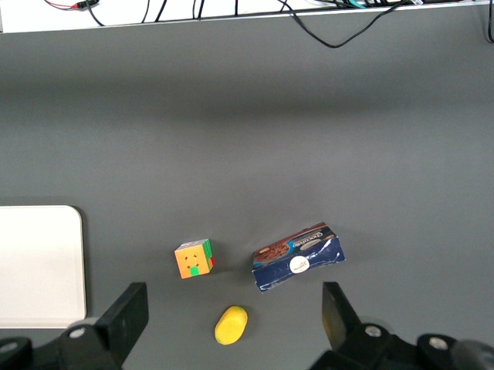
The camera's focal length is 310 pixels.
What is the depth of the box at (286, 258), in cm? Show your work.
True size ≈ 15.4 cm
Edges: (253, 272), (338, 239)
Size in pixels = √((338 - 253)² + (272 - 239)²) = 91 px
Depth = focal length · true size / size in pixels = 310 · 15.4 / 91 = 52.5 cm
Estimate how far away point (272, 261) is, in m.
0.529
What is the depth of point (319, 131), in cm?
61.3
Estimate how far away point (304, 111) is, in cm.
61.2
